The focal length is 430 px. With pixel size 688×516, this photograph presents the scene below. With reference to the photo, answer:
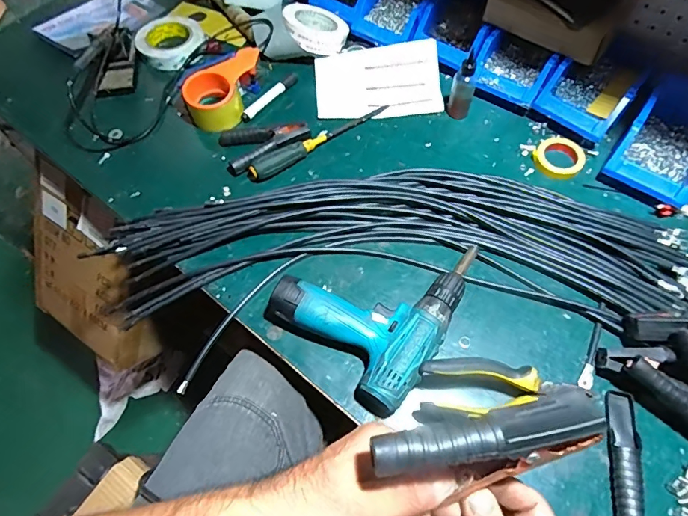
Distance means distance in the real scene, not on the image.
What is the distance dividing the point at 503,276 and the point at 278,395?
33.5cm

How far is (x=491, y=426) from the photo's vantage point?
254 mm

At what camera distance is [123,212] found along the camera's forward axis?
2.108 ft

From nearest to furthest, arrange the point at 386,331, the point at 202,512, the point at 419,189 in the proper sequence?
the point at 202,512 < the point at 386,331 < the point at 419,189

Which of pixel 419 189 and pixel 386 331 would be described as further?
pixel 419 189

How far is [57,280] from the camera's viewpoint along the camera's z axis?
2.850 ft

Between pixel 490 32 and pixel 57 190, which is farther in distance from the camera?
pixel 57 190

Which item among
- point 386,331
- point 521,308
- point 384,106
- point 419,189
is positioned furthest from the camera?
point 384,106

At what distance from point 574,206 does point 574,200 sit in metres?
0.033

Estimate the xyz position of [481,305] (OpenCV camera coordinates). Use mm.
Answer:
(178, 62, 553)

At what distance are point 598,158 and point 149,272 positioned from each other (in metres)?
0.678

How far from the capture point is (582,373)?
50.0 centimetres

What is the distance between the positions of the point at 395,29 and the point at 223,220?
0.480m

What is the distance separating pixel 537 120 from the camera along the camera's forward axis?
69.3 cm

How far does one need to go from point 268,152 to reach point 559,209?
1.419ft

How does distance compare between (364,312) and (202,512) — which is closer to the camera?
(202,512)

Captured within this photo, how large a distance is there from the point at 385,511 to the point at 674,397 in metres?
0.373

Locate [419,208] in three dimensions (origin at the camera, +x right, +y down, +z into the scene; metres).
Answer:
(0.110, -0.073, 0.625)

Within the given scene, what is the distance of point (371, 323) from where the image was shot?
0.498 metres

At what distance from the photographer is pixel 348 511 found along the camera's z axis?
0.836 feet

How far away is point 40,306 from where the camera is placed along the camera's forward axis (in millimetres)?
910

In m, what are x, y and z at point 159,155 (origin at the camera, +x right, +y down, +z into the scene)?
(-0.304, -0.169, 0.703)

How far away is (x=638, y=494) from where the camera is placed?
1.399 feet
